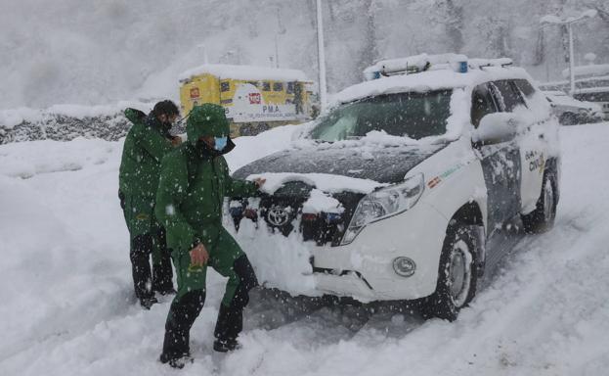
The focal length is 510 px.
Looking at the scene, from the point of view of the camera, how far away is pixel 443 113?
4297 mm

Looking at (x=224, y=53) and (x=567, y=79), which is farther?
(x=224, y=53)

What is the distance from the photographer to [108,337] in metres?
3.51

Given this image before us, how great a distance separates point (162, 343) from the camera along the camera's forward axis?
11.4 feet

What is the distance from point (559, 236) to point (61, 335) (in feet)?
16.0

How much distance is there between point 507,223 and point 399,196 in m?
2.21

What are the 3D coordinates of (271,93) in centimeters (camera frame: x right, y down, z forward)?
(-154, -436, 2344)

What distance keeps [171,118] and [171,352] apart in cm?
181

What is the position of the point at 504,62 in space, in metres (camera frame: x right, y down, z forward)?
(2.31, -1.45, 5.85)

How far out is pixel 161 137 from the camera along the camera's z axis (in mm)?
3893

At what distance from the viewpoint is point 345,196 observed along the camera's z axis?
11.0ft

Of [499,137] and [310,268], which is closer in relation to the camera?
[310,268]

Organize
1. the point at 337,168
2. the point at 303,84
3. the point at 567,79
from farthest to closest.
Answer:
1. the point at 567,79
2. the point at 303,84
3. the point at 337,168

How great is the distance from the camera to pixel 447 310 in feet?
11.7

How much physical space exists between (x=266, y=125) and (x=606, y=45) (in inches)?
1485

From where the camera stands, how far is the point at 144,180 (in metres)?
3.97

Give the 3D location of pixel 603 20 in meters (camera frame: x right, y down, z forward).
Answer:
(26.43, -14.81, 44.78)

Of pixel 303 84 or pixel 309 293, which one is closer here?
pixel 309 293

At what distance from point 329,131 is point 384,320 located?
6.17 ft

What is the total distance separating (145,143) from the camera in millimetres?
3881

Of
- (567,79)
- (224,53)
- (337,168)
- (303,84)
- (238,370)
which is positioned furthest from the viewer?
(224,53)

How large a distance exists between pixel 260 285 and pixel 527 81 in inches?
163

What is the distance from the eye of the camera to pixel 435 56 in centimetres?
516
